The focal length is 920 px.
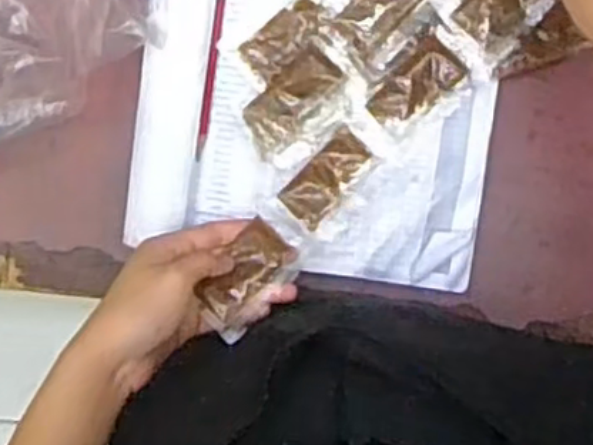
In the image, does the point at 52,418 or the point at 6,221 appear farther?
the point at 6,221

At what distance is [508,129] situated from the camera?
591 mm

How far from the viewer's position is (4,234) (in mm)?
637

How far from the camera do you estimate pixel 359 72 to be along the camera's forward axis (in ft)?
1.885

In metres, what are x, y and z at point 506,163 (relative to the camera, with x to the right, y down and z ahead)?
(0.135, -0.038, 0.595)

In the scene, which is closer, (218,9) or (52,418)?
(52,418)

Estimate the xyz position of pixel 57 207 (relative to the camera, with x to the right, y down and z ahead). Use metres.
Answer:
(-0.165, -0.010, 0.629)

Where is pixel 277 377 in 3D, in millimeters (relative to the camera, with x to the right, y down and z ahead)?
(-10, 78, 466)

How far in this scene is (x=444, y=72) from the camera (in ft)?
1.884

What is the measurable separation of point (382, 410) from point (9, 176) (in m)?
0.325

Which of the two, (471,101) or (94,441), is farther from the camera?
(471,101)

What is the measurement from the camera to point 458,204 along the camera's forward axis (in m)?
0.591

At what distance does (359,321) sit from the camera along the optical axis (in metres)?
0.491

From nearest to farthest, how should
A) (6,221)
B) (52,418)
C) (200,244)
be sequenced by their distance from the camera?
(52,418) → (200,244) → (6,221)

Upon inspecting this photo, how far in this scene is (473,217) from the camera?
592 mm

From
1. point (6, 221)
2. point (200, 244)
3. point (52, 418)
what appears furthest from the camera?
point (6, 221)

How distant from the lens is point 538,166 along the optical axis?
0.597 meters

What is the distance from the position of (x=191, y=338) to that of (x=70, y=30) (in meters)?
0.214

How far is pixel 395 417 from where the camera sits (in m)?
0.450

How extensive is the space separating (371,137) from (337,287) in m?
0.105

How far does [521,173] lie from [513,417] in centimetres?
18.6

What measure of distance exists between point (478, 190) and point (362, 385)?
7.33 inches
